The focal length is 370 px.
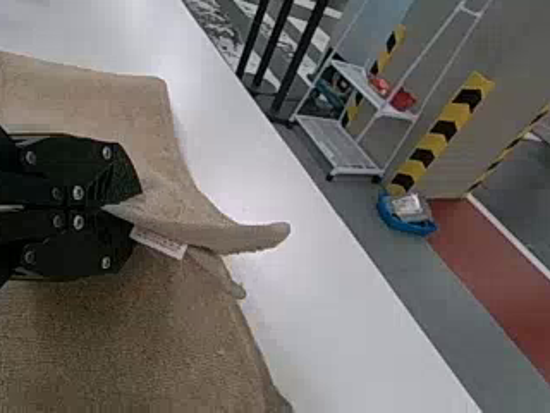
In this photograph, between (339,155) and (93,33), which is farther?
(339,155)

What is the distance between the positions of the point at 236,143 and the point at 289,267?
196 mm

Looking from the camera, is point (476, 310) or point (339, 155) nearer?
point (476, 310)

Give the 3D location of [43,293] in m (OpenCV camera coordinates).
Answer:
(-0.149, 0.056, 0.236)

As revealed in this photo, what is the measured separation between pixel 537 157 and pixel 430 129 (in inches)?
129.46

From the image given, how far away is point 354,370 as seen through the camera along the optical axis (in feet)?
0.98

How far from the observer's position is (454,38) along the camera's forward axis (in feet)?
6.27

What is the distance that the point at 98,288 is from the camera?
0.25 m

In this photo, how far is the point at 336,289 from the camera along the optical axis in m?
0.36

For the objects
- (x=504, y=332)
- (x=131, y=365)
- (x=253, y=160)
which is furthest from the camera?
(x=504, y=332)

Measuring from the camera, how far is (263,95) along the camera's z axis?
2595 millimetres

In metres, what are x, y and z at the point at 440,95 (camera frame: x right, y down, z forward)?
(0.889, -0.595, 2.007)

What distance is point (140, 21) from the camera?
2.107 feet

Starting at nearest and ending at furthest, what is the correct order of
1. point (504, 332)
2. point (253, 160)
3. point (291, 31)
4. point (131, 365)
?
point (131, 365), point (253, 160), point (504, 332), point (291, 31)

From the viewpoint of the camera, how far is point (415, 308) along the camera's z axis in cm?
162.6

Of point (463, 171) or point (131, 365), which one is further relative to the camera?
point (463, 171)

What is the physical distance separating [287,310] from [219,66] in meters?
0.47

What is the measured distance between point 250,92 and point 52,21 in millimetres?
2083

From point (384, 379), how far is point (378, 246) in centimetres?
161.5

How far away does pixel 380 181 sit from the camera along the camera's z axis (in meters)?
2.35

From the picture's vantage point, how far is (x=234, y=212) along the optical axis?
1.249 feet

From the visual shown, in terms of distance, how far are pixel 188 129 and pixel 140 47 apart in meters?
0.21

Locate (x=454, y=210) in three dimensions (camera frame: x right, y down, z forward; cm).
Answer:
(120.0, 2.9, 251.1)
